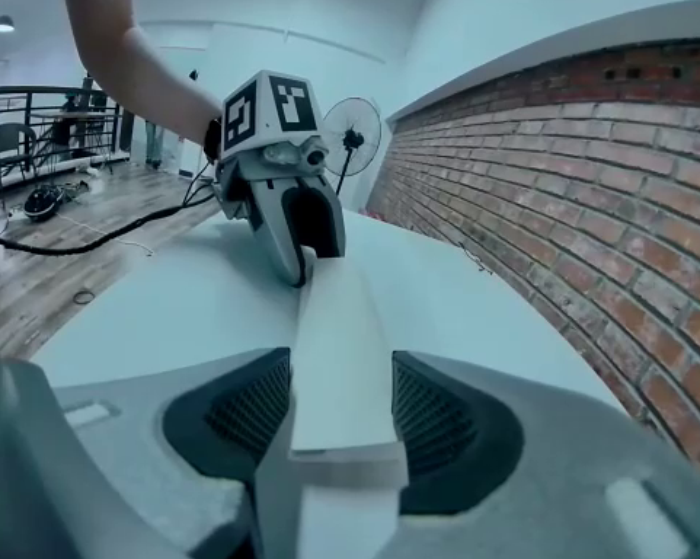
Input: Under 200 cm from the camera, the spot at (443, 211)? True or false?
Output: true
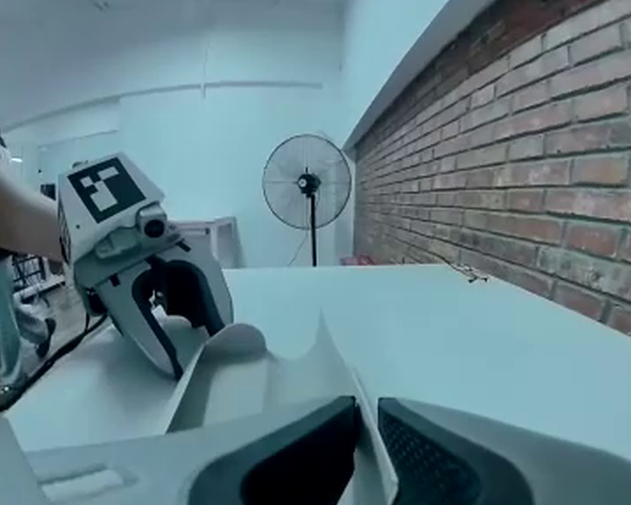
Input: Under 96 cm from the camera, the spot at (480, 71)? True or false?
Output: true
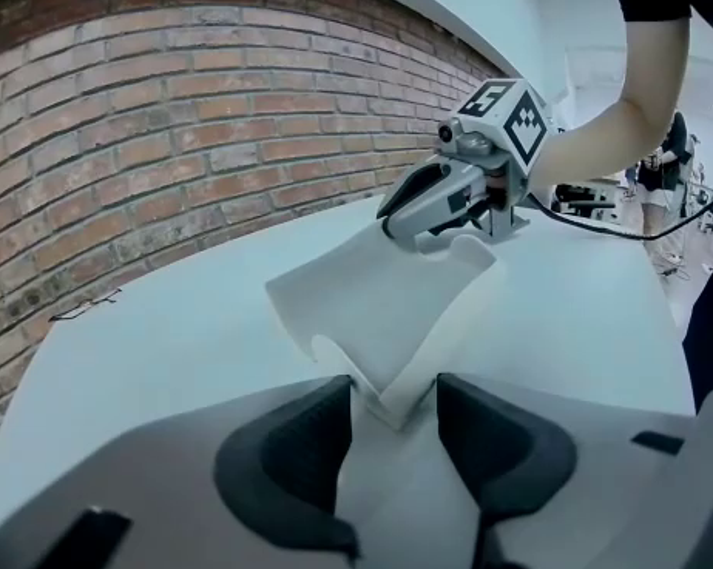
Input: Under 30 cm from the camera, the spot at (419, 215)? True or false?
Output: true
